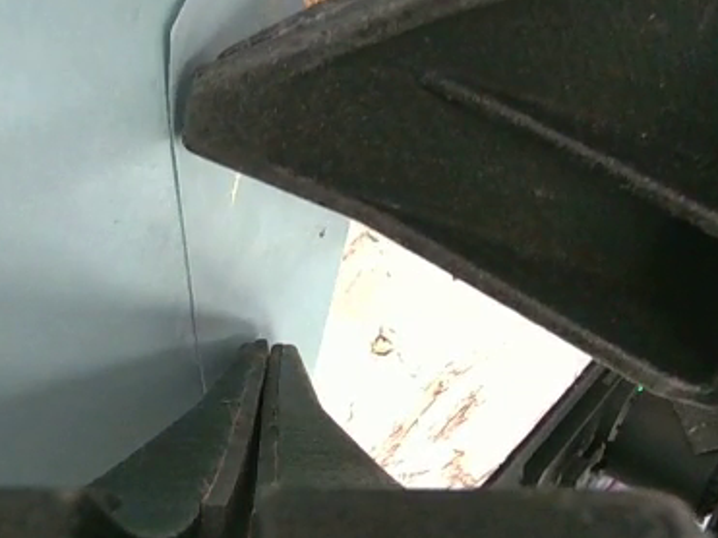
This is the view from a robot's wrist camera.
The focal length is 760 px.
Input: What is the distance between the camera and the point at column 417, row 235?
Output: 0.108 meters
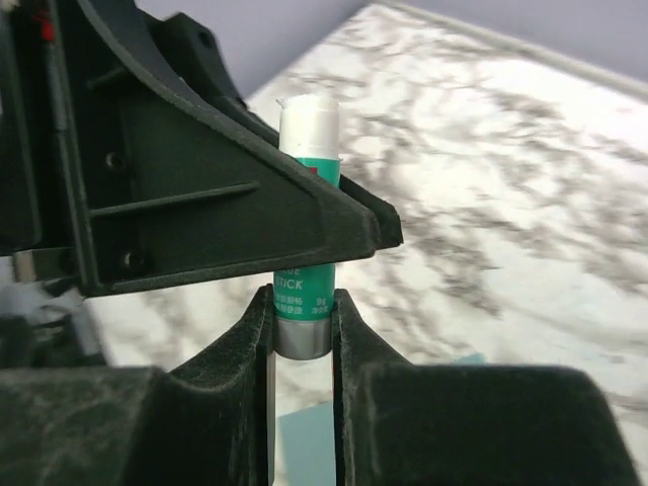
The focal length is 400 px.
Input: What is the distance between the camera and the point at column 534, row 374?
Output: 0.033 meters
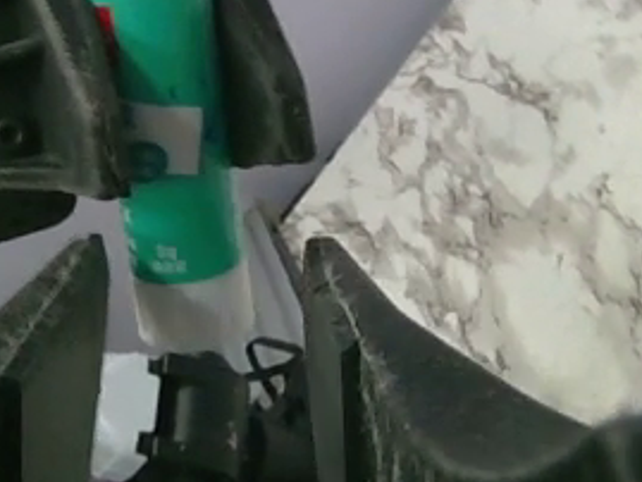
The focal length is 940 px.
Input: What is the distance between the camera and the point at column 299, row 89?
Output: 0.132 meters
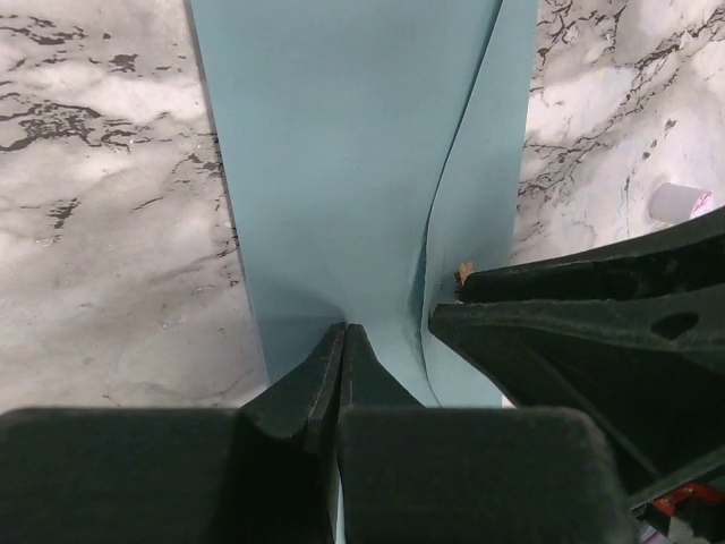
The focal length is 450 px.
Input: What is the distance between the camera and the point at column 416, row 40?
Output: 0.129 meters
